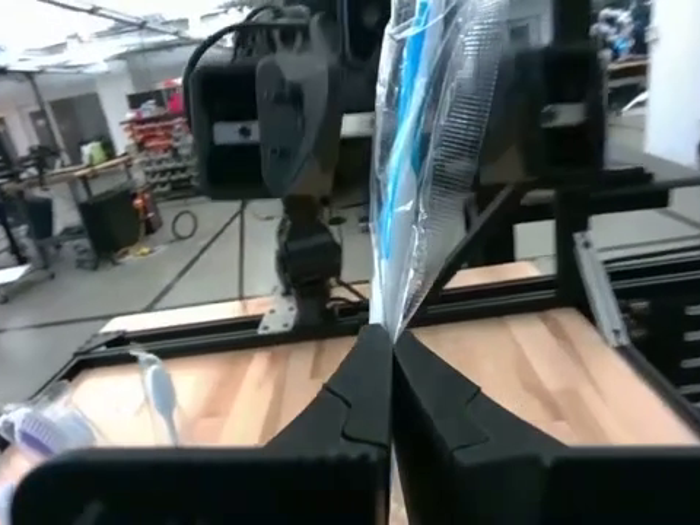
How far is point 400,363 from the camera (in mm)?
87

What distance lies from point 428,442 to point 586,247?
620mm

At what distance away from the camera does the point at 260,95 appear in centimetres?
20.7

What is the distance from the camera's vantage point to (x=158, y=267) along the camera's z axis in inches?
149.34

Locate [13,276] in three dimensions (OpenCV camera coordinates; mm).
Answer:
(-2734, 113, 3773)

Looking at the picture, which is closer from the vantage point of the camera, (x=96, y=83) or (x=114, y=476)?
(x=114, y=476)

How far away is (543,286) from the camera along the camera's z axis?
68.5 centimetres

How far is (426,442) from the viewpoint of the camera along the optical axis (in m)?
0.072

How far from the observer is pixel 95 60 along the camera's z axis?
4624 mm

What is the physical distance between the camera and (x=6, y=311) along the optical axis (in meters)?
3.396

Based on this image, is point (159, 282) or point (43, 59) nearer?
point (159, 282)

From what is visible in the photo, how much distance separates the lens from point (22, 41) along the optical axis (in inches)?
171.99

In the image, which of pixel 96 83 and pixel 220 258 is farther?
pixel 96 83

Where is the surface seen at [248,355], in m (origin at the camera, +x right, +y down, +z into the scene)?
(-0.143, 0.131, 0.663)

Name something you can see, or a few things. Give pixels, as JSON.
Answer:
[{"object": "see-through toothbrush packet", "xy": [420, 161]}]

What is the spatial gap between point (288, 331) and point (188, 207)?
193.21 inches

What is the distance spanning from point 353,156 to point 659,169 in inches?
37.78

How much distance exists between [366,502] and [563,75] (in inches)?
8.99
